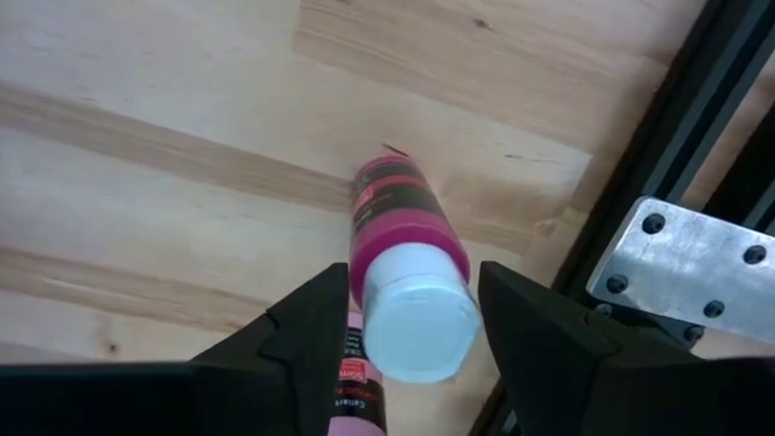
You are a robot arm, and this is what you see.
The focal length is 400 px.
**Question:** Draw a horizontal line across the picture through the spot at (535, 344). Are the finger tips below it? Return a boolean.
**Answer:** False.

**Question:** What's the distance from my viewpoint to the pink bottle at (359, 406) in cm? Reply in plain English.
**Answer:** 14.9 centimetres or so.

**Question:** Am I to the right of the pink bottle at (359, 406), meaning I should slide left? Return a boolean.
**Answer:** true

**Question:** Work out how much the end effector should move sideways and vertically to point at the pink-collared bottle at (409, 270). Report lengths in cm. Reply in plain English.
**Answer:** Approximately 0.5 centimetres to the left and 1.3 centimetres up.

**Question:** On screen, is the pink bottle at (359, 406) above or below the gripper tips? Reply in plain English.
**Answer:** The pink bottle at (359, 406) appears below the gripper tips in the picture.

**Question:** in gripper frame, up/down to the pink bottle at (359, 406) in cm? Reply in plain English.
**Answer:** A correction of 6.5 centimetres down.

